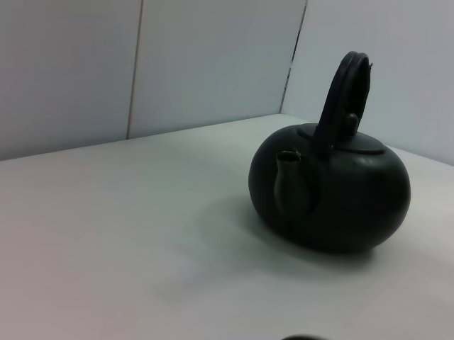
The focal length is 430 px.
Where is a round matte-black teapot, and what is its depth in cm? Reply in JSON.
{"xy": [329, 197], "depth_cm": 32.3}
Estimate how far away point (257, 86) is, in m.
0.756
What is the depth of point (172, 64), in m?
0.560
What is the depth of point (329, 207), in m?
0.324
